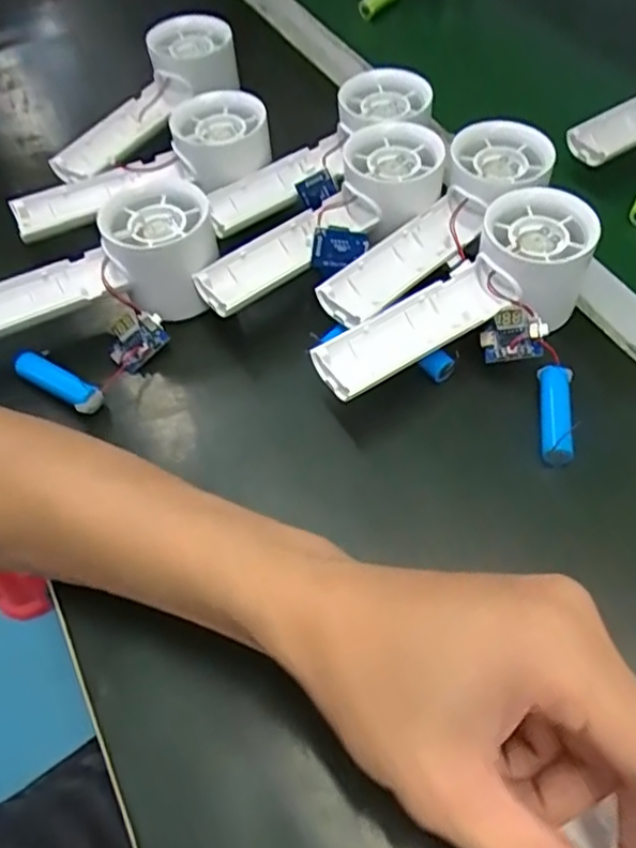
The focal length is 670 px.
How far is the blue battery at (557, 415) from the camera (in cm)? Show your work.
Edge pixels: (554, 365), (556, 466)
Physical size ≈ 5.0 cm
Size in the image = √((556 − 554)² + (466 − 365)²) = 101 px
Depth = focal length × physical size / size in the image = 670 × 5.0 / 101 = 33.2 cm
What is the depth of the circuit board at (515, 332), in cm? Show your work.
Edge pixels: (481, 348), (539, 339)
Physical size ≈ 3.0 cm
Size in the image = √((539 − 481)² + (348 − 339)²) = 59 px
Depth = focal length × physical size / size in the image = 670 × 3.0 / 59 = 34.1 cm
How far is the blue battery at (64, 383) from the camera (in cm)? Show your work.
Edge pixels: (16, 357), (100, 407)
Physical size ≈ 5.0 cm
Size in the image = √((100 − 16)² + (407 − 357)²) = 98 px
Depth = focal length × physical size / size in the image = 670 × 5.0 / 98 = 34.2 cm
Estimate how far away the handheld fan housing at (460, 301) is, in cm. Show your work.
Edge pixels: (343, 402), (586, 204)
Physical size ≈ 16.4 cm
Size in the image = √((586 − 343)² + (402 − 204)²) = 313 px
Depth = focal length × physical size / size in the image = 670 × 16.4 / 313 = 35.1 cm
